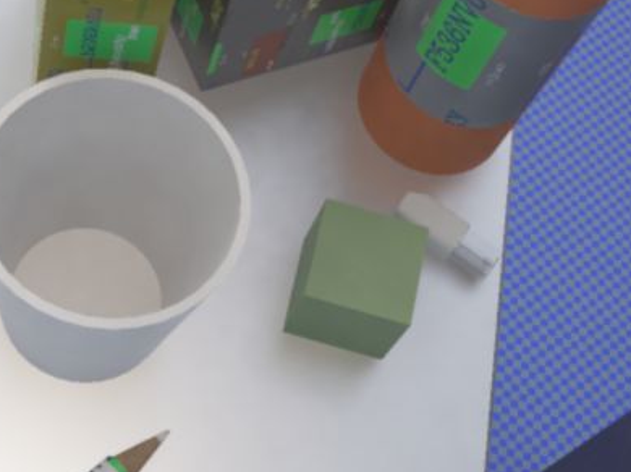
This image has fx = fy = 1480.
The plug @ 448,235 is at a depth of 0.538 metres.
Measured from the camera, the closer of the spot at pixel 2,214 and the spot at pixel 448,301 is the spot at pixel 2,214.
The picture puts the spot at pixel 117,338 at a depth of 0.427 metres.
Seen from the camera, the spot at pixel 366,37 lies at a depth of 0.570 metres.
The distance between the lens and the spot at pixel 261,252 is 0.532 metres.
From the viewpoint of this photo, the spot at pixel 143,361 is 0.507 metres away.
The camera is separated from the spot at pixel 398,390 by 0.524 metres.
